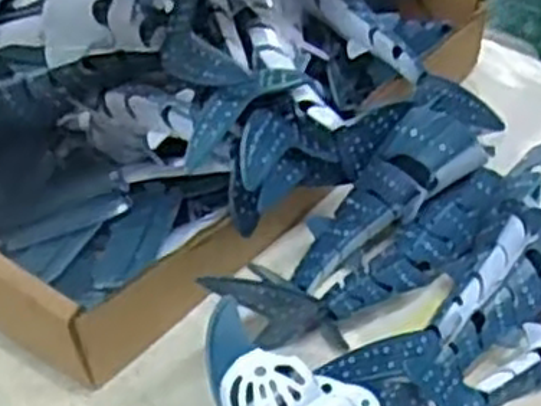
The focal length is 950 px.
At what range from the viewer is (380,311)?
53.3 centimetres

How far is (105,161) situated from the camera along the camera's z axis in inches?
24.19

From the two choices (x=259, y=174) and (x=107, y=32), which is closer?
(x=259, y=174)

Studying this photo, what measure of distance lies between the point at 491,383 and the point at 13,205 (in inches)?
11.84

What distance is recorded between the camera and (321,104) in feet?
1.75

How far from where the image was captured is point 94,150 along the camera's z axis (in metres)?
0.62

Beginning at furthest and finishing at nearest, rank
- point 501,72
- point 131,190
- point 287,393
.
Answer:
1. point 501,72
2. point 131,190
3. point 287,393

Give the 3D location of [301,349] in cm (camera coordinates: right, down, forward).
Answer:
(1.7, 7.9, 51.5)

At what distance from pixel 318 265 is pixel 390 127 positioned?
88 millimetres

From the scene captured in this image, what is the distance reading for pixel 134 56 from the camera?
57.3 centimetres

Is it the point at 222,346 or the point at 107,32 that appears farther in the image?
the point at 107,32

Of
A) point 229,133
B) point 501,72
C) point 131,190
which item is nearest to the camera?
point 229,133

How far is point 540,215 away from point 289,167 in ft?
0.46

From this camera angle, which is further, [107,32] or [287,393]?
[107,32]

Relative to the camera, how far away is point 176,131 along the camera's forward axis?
0.53 metres

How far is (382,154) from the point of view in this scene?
0.54m

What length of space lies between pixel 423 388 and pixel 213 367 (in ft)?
0.35

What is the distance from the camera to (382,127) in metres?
0.54

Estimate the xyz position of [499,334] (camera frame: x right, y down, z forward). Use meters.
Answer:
(0.117, 0.067, 0.474)

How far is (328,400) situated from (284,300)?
0.08 meters

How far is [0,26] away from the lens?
70.5 cm

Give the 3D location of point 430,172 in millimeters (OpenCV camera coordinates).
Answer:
(88, -17, 522)

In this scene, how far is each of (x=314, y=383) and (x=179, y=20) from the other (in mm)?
247
